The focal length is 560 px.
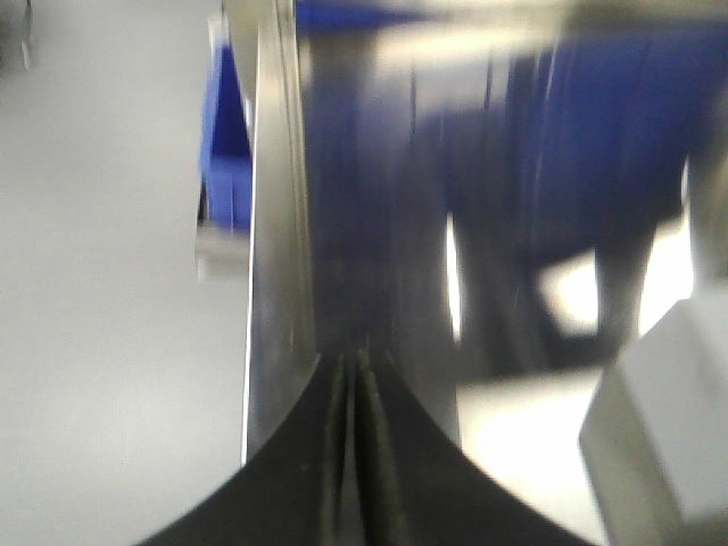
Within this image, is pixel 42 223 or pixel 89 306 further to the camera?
pixel 42 223

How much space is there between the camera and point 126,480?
1.04m

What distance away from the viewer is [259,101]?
1.620ft

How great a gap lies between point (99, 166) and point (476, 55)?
46.24 inches

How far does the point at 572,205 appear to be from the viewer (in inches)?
16.69

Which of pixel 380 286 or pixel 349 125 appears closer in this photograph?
pixel 380 286

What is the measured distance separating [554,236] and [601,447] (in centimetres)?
15.3

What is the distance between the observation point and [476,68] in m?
0.54

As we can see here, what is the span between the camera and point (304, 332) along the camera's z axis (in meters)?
0.34

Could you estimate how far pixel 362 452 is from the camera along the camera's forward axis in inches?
3.49

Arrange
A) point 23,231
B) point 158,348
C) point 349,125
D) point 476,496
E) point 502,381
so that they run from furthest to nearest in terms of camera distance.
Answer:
point 23,231 → point 158,348 → point 349,125 → point 502,381 → point 476,496

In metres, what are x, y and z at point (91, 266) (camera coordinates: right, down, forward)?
(-0.581, 0.042, 1.266)

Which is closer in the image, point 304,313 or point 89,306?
point 304,313

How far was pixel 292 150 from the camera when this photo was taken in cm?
45.3

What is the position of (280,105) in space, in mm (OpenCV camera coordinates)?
(-62, -125, 491)

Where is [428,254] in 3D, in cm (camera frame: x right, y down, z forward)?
(5.3, 0.4, 38.8)

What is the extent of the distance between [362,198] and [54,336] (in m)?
1.00

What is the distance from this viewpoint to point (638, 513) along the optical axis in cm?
28.1

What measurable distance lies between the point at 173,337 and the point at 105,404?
0.18 meters

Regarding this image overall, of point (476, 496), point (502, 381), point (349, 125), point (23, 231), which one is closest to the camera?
point (476, 496)

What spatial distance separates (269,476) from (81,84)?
1.81 metres

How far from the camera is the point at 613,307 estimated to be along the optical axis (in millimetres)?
362

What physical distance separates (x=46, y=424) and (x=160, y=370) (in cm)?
22.4
